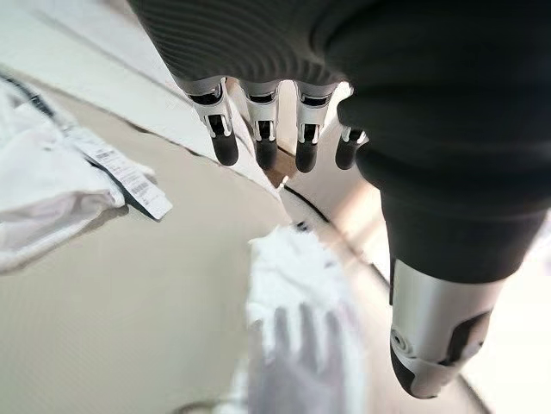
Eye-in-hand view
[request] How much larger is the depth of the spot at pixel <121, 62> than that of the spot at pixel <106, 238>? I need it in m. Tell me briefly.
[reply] The spot at pixel <121, 62> is farther by 0.423 metres.
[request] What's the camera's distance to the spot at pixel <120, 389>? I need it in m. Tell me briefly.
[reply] 0.156 metres from the camera.
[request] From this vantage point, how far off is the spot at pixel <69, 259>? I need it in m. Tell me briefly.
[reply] It's roughly 0.188 metres from the lens.
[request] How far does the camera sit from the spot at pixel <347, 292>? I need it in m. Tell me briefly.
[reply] Roughly 0.256 metres from the viewpoint.
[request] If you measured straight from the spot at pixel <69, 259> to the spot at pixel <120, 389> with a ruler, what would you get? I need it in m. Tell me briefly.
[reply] Just about 0.095 metres.
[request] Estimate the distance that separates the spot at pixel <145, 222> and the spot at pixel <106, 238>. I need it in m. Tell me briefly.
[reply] It comes to 0.045 metres.
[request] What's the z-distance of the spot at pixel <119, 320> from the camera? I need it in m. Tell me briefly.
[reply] It's 0.181 metres away.
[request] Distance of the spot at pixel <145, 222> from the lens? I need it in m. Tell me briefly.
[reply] Around 0.259 metres.
